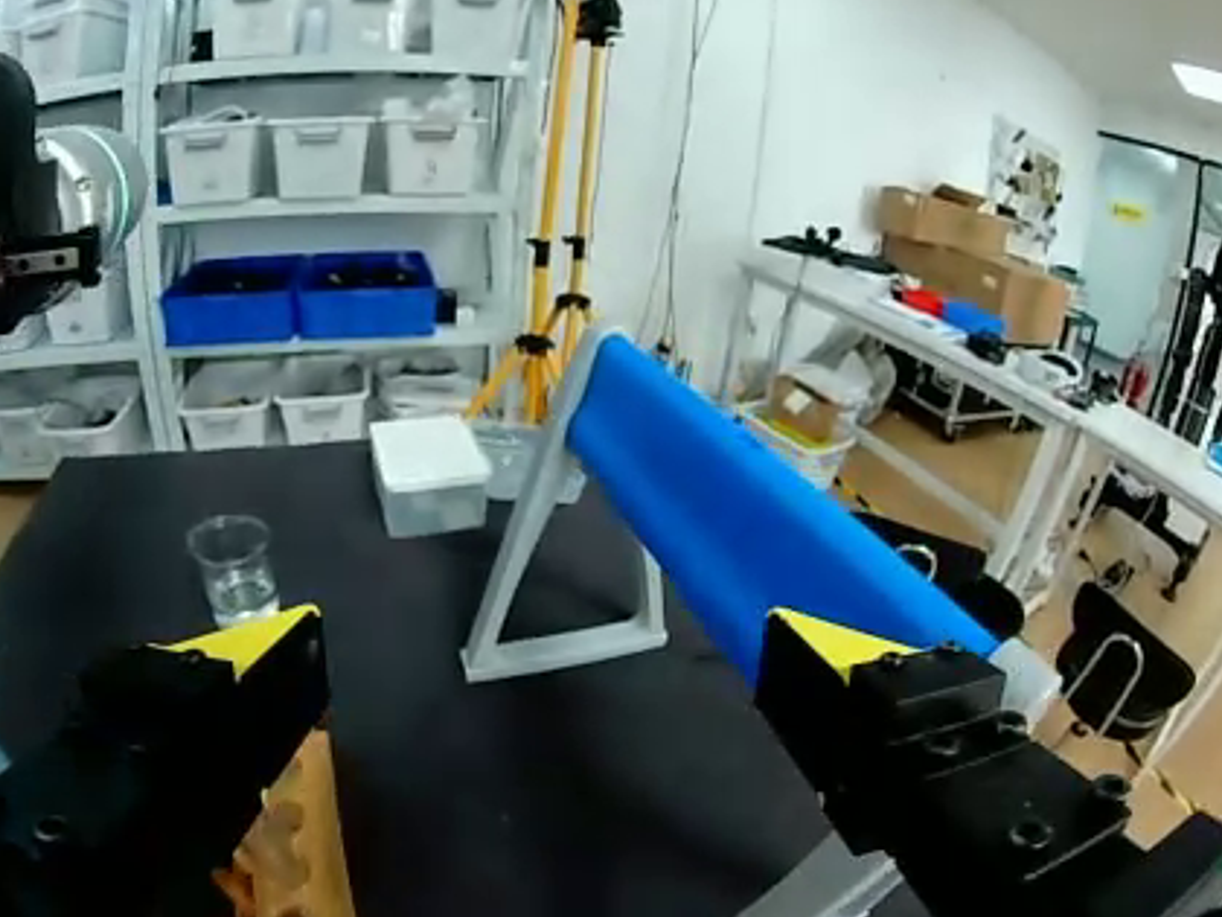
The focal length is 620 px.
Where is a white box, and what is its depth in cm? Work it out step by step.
Position in the image: (426, 473)
Edges: (378, 482), (490, 466)
Size in pixels = √((490 - 378)² + (482 - 466)²) = 113 px
Physical size ≈ 11.1 cm
Depth = focal length · physical size / size in pixels = 620 · 11.1 / 113 = 60.9 cm
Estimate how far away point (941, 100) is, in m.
2.781
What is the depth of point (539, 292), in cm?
181.3
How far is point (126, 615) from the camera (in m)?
0.421
